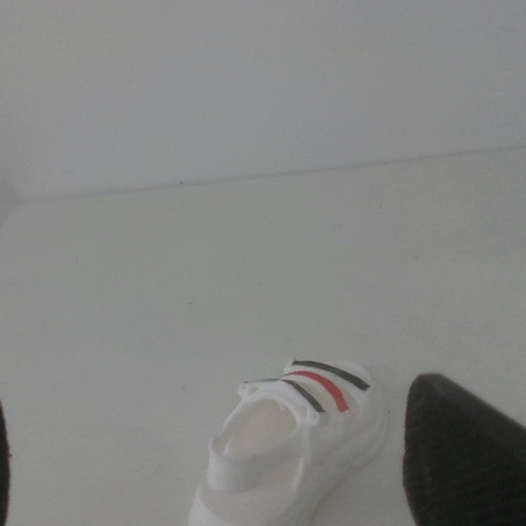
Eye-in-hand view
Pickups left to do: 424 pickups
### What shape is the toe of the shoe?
Rounded.

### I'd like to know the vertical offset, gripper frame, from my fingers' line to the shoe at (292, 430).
About 4.1 inches down.

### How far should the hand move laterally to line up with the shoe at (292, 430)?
Looks like 1.6 inches right.

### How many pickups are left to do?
424 pickups

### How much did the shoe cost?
Can't tell from the photo.

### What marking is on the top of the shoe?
Stripes.

